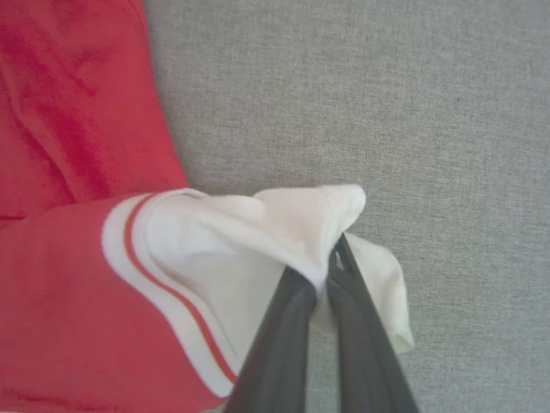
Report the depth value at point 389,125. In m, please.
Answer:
Point 389,125 sits about 0.133 m away.
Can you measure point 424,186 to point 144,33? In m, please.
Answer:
The distance is about 0.154 m.
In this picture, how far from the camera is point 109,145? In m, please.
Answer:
Roughly 0.136 m from the viewpoint.
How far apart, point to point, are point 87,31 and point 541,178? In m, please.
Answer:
Straight line: 0.236 m.
